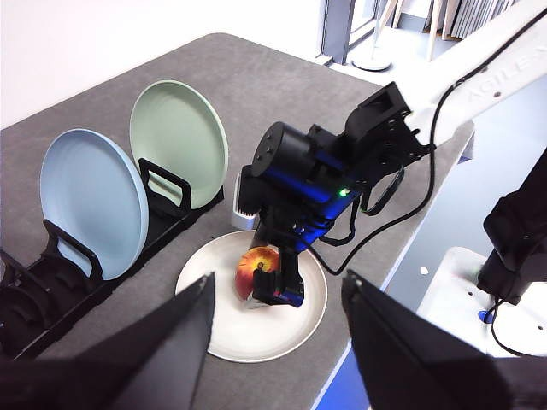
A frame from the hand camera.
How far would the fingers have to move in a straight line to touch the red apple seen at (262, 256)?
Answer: I estimate 36.3 centimetres.
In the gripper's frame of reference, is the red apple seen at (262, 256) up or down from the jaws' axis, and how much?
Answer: Go 16.2 centimetres down.
